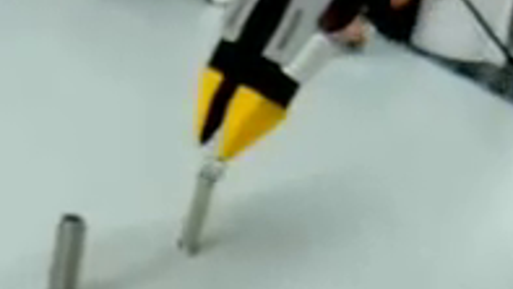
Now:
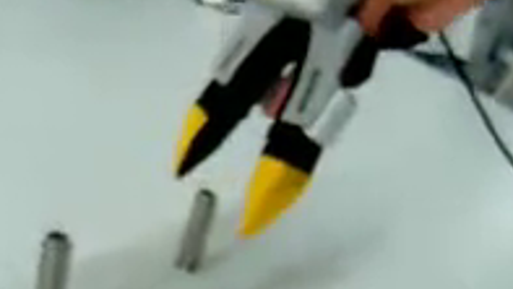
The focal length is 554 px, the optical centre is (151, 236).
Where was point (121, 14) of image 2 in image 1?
[132, 11]
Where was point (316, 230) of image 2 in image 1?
[321, 213]
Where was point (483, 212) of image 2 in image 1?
[486, 205]
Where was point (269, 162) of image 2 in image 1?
moved
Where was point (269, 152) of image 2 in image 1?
moved
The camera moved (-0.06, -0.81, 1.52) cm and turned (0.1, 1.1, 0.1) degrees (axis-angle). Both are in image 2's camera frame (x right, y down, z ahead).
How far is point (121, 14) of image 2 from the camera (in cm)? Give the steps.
Same point in image 1: (132, 11)
Lens distortion: too large to triangulate
Estimated depth ≈ 99.8 cm
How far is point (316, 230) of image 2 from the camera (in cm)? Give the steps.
Same point in image 1: (321, 213)
Lens distortion: too large to triangulate
Estimated depth ≈ 45.1 cm
